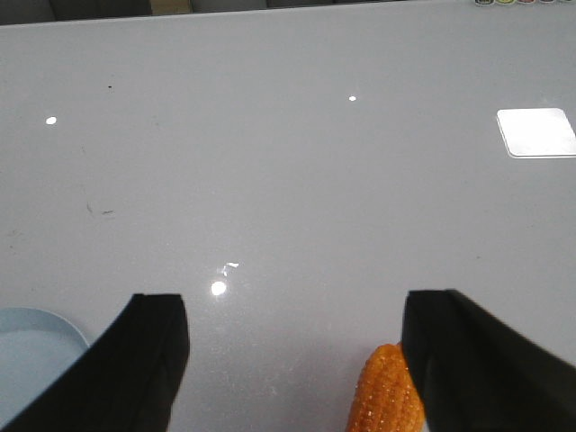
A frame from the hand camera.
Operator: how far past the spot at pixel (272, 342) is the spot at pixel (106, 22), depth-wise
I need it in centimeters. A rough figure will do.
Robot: 36 centimeters.
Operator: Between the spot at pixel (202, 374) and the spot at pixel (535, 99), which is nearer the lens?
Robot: The spot at pixel (202, 374).
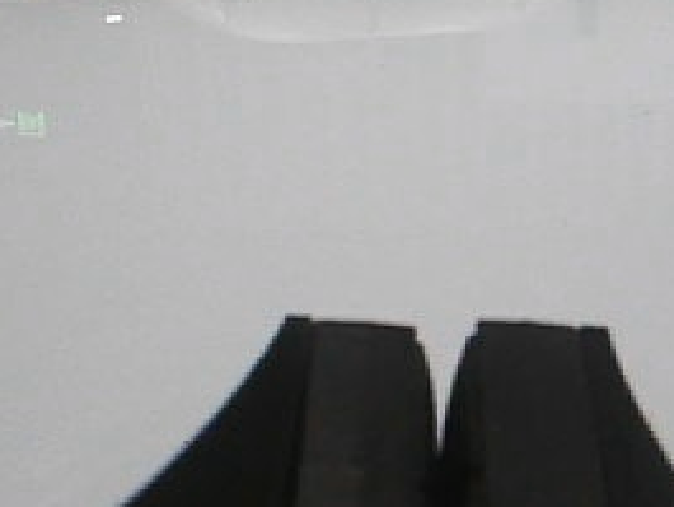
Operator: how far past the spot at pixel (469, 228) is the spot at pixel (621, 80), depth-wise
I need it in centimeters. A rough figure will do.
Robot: 15 centimeters.
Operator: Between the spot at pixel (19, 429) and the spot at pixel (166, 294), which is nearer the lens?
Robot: The spot at pixel (19, 429).
